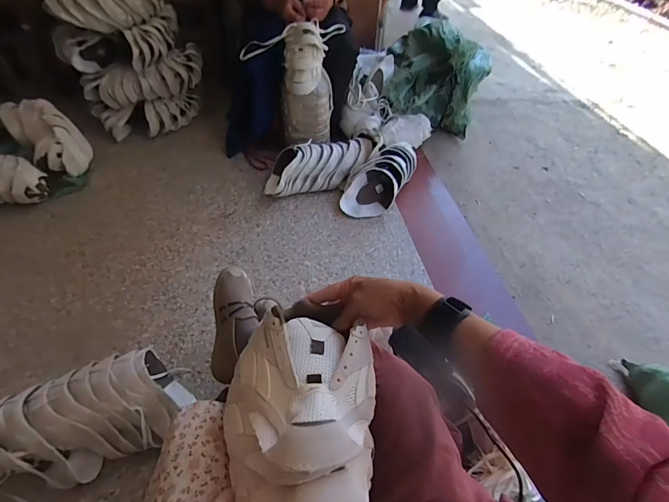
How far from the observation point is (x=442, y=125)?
172.3 centimetres

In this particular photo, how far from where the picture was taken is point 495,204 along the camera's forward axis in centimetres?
140.3

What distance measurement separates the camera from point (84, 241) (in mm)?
1162

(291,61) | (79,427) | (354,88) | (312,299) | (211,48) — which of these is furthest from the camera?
(211,48)

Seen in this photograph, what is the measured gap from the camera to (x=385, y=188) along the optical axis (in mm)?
1322

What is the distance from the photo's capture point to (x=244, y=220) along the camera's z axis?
1255 mm

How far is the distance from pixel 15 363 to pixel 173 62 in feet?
4.163

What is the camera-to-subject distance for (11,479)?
0.735m

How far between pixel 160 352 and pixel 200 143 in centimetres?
100.7

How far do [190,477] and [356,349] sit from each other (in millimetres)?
222

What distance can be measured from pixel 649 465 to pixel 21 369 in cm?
117.8

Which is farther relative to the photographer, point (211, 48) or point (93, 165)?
point (211, 48)

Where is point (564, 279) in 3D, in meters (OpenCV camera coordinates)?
(0.767, 0.095, 1.222)

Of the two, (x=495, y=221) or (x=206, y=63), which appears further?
(x=206, y=63)

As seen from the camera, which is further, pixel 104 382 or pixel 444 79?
pixel 444 79

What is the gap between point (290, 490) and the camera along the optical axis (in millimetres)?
317

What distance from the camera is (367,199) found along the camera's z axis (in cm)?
131.9

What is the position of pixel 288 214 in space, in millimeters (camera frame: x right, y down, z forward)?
(-160, -127, 1283)

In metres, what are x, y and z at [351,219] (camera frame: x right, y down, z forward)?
(0.060, -0.110, 1.282)

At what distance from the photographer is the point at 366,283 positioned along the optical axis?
0.460 m

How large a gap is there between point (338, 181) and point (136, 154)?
857 mm

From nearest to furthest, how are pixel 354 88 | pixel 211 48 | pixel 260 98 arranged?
pixel 260 98
pixel 354 88
pixel 211 48

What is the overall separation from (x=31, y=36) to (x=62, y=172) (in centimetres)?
91.9
